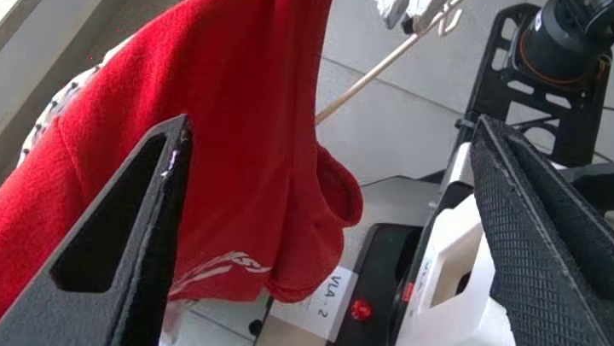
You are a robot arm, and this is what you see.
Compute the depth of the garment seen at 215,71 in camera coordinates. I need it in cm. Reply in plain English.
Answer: I'd estimate 17.6 centimetres.
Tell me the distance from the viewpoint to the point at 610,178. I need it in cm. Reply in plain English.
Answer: The camera is 34.6 centimetres from the point at 610,178.
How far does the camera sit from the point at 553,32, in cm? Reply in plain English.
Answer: Close to 62.7 centimetres.
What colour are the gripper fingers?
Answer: The gripper fingers are black.
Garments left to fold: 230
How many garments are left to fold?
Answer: There are 230 garments left to fold.
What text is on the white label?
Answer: The white label reads "VLA - 2".
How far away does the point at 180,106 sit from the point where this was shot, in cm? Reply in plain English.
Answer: Depth: 17.3 centimetres.
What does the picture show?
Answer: A red garment with white markings hangs between two black gripper fingers, with robotic equipment and a tiled floor beyond it.
